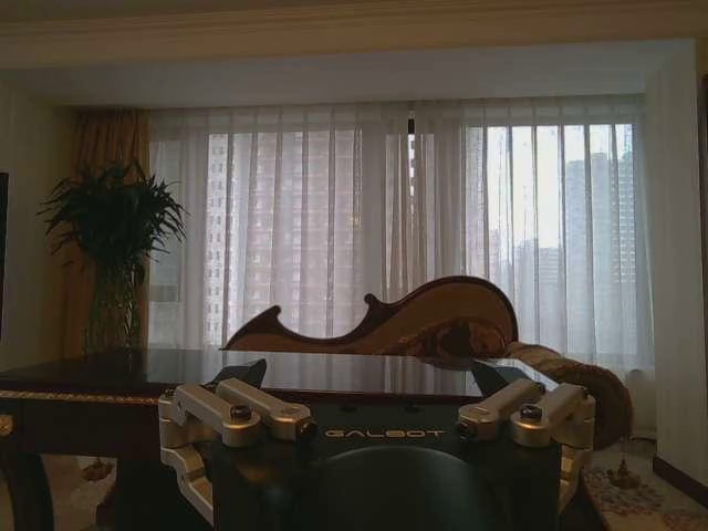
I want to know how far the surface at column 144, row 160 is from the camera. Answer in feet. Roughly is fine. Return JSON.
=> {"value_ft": 10}
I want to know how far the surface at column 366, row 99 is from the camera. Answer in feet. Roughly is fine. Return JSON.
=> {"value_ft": 10}
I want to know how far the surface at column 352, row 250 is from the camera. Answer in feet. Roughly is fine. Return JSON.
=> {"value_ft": 10}
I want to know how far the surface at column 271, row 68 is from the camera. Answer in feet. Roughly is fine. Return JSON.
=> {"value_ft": 8}
